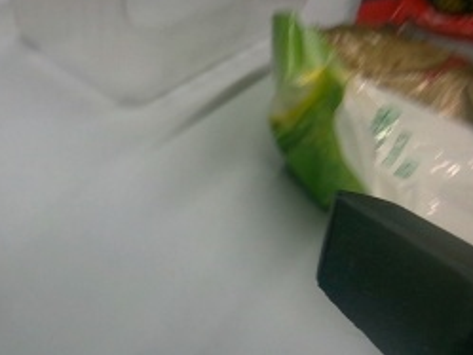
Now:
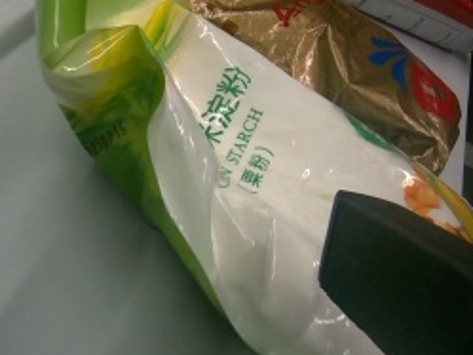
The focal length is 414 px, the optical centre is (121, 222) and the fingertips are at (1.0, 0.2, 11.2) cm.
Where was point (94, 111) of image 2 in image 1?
[294, 118]
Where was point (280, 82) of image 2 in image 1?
[426, 114]
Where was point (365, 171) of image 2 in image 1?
out of view
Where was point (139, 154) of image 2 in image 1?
[321, 146]
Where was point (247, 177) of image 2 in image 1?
[399, 173]
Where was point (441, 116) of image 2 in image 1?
out of view
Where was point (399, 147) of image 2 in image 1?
out of view
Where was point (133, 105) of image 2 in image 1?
[321, 113]
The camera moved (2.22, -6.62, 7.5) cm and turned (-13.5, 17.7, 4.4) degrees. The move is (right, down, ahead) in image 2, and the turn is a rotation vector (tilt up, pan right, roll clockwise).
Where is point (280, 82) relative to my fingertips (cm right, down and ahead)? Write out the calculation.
In image 1: (426, 114)
Lens distortion: small
Without the rotation = (426, 114) rotated by (13.5, -17.7, -4.4) degrees = (267, 10)
Shift in y = 10 − 82 = -72 px
Pixels from centre = 10 − 222 = -212 px
Depth = (focal length × move down − pixels from centre × move ahead) / shift = (414 × (-6.62) − (-212) × 7.5) / (-72) = (-2740.68 − (-1590)) / (-72) = -1150.68 / (-72) = 16.0 cm
Right of the camera = (x − centre x) × depth / focal length = (280 − 121) × 16.0 / 414 = 6.1 cm
Down from the camera = (y − centre y) × depth / focal length = (82 − 222) × 16.0 / 414 = -5.4 cm
Offset = (right, down, depth) − fingertips = (6.1, -5.4, 16.0) − (1.0, 0.2, 11.2) = (5.1, -5.6, 4.8) cm
Between the fingers? no
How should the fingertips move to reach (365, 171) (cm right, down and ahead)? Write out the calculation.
In image 1: out of view, so can't triangulate
Depth ≈ 14.2 cm
Right of the camera = (x − centre x) × depth / focal length = (365 − 121) × 14.2 / 414 = 8.4 cm
Down from the camera = (y − centre y) × depth / focal length = (171 − 222) × 14.2 / 414 = -1.7 cm
Offset = (right, down, depth) − fingertips = (8.4, -1.7, 14.2) − (1.0, 0.2, 11.2) = (7.4, -1.9, 3.0) cm
Between the fingers? no
